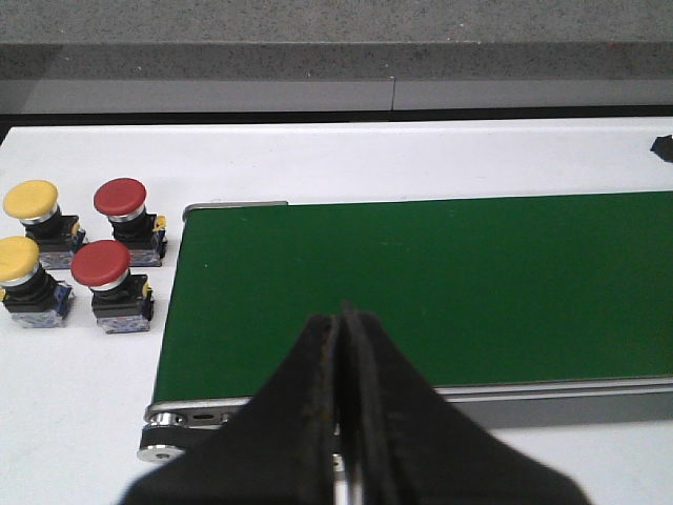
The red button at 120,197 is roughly 4 centimeters across.
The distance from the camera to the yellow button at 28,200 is 39 centimeters.
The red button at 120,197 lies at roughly 39 centimeters from the camera.
